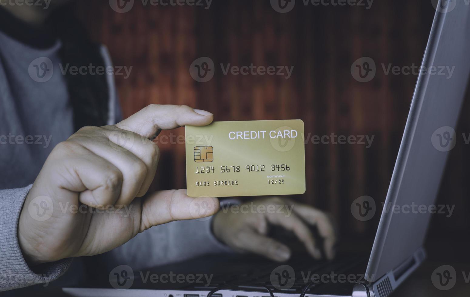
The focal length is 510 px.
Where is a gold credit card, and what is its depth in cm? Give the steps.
Location: (246, 158)
Edges: (186, 162), (304, 155)
Span in pixels = √((304 − 186)² + (162 − 155)²) = 118 px
Physical span ≈ 8.5 cm
Distance = focal length × physical span ÷ span in pixels = 510 × 8.5 ÷ 118 = 36.7 cm
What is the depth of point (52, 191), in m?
0.327
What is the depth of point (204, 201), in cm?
36.8
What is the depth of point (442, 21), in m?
0.311
